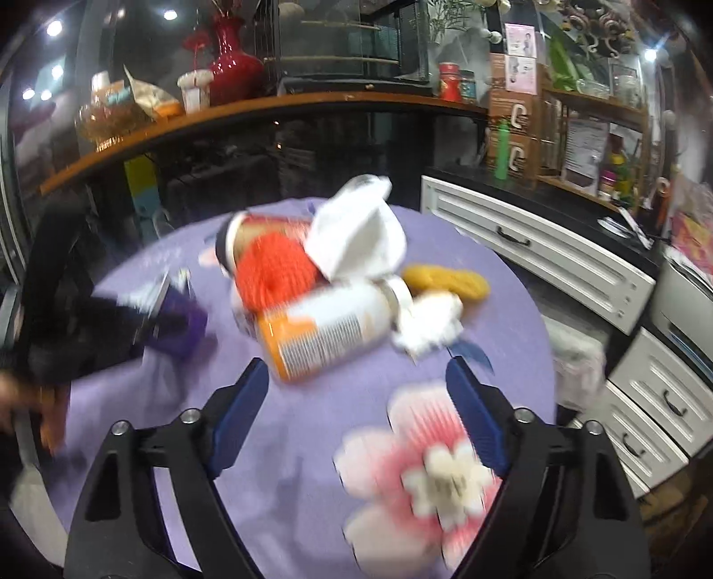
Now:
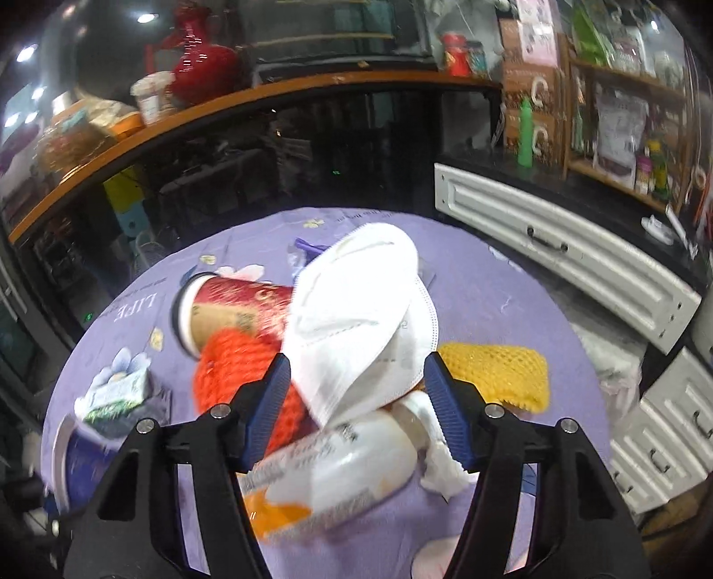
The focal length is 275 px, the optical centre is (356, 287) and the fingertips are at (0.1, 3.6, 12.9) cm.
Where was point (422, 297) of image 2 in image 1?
[394, 222]
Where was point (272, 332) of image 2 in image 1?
[298, 238]
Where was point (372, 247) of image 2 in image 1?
[363, 185]
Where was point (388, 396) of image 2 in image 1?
[373, 271]
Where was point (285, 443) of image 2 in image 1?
[304, 290]
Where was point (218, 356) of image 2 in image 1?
[262, 244]
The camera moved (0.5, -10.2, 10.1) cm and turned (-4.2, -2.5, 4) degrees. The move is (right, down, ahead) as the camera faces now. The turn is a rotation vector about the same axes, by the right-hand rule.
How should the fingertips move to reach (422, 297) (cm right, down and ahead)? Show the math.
In image 1: (394, 222)
Lens distortion: small
With the camera's turn undone = (394, 222) rotated by (4.2, 2.5, -4) degrees = (402, 197)
Parallax in y = 197 − 297 = -100 px
Pixels from centre = 197 − 287 = -90 px
Depth = (focal length × move down − pixels from centre × move ahead) / parallax = (275 × (-10.2) − (-90) × 10.1) / (-100) = (-2805 − (-909)) / (-100) = -1896 / (-100) = 19.0 cm
Right of the camera = (x − centre x) × depth / focal length = (422 − 356) × 19.0 / 275 = 4.6 cm
Down from the camera = (y − centre y) × depth / focal length = (297 − 287) × 19.0 / 275 = 0.7 cm
Offset = (right, down, depth) − fingertips = (4.6, 0.7, 19.0) − (0.1, 3.6, 12.9) = (4.5, -2.9, 6.1) cm
If I closed now, would that point be between the fingertips? no
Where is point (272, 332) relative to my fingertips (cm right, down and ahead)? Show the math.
In image 1: (298, 238)
Lens distortion: small
With the camera's turn undone = (298, 238) rotated by (4.2, 2.5, -4) degrees = (306, 221)
Parallax in y = 221 − 332 = -111 px
Pixels from centre = 221 − 287 = -66 px
Depth = (focal length × move down − pixels from centre × move ahead) / parallax = (275 × (-10.2) − (-66) × 10.1) / (-111) = (-2805 − (-666.6)) / (-111) = -2138.4 / (-111) = 19.3 cm
Right of the camera ≈ -6.1 cm
Down from the camera ≈ 3.3 cm
Offset = (right, down, depth) − fingertips = (-6.1, 3.3, 19.3) − (0.1, 3.6, 12.9) = (-6.2, -0.3, 6.4) cm
If I closed now, would that point be between the fingertips? no
